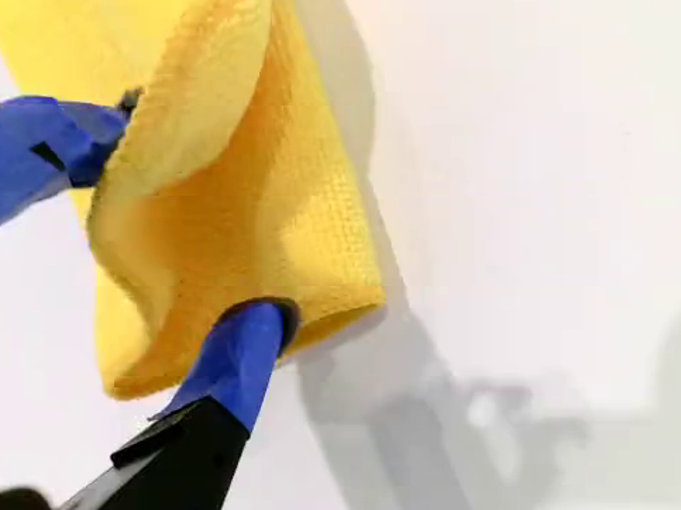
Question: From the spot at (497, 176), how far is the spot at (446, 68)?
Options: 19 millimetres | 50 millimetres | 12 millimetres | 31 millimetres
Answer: 31 millimetres

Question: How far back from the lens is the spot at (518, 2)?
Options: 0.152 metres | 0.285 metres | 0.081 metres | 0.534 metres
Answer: 0.152 metres

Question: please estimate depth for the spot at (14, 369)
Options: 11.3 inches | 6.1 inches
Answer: 11.3 inches

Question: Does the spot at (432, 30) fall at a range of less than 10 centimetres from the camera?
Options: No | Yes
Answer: No

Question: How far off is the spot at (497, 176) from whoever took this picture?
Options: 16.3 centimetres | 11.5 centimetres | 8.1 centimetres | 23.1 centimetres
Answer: 16.3 centimetres

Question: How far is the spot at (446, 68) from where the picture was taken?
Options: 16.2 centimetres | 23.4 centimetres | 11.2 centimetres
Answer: 16.2 centimetres

